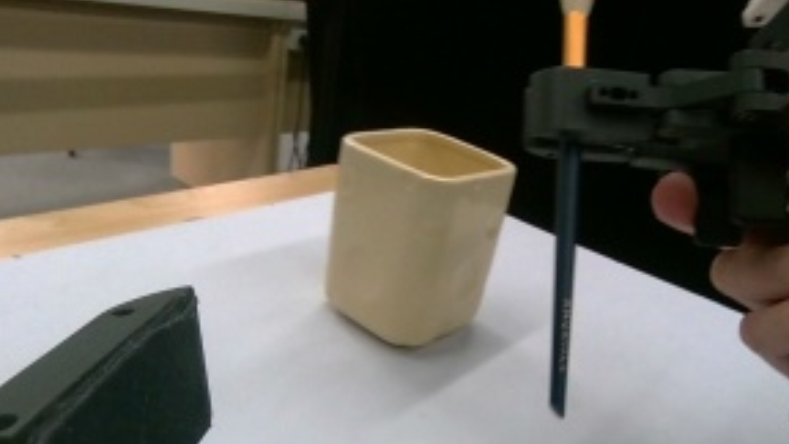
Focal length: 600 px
Please, the length of the cup (inches)? Round it. Tell me briefly.
5 inches end to end.
How wide does the cup measure (inches)? Round it. Tell me briefly.
4 inches, roughly.
If I'm looking through this camera, how far away is the cup (inches)? Round it. Tell me briefly.
That's 13 inches.
